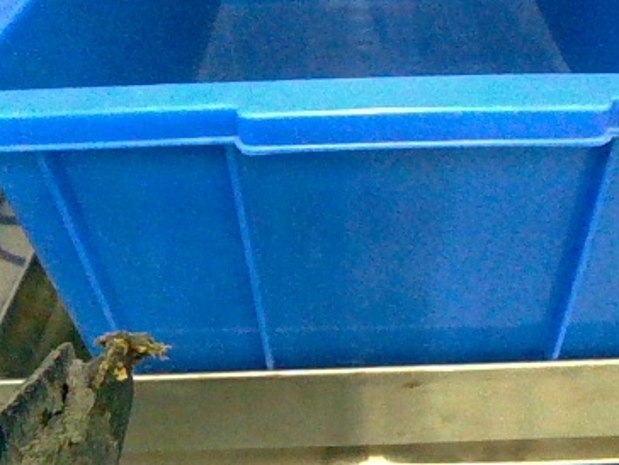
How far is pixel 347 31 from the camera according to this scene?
61.8 centimetres

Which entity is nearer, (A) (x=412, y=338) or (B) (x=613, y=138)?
(B) (x=613, y=138)

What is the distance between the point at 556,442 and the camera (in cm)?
31.7

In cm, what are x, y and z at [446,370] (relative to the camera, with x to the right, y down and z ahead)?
(5.8, 5.9, 28.7)

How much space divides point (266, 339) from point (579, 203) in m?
0.145

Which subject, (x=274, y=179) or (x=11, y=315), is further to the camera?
(x=11, y=315)

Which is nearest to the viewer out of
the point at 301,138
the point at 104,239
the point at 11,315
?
the point at 301,138

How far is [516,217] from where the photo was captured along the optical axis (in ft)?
0.826

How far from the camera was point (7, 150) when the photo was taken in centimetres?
23.0

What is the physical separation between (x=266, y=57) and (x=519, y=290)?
37.8 cm

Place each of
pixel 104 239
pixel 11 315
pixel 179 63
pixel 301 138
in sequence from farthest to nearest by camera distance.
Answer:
pixel 179 63, pixel 11 315, pixel 104 239, pixel 301 138

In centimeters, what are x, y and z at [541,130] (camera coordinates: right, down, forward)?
(7.3, -3.2, 20.9)

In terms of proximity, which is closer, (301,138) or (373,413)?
(301,138)

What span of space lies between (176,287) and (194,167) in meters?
0.067

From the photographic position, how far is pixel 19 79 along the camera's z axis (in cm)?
27.7

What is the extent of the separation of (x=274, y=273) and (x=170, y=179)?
59 millimetres

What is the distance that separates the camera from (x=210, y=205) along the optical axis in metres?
0.253

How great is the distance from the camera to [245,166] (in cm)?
23.7

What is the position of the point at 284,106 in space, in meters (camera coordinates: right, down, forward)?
(-0.007, -0.039, 0.211)

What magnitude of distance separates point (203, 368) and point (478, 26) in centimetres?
43.1

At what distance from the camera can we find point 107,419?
0.303 feet

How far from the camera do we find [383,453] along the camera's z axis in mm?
327

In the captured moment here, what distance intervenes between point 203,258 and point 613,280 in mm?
170
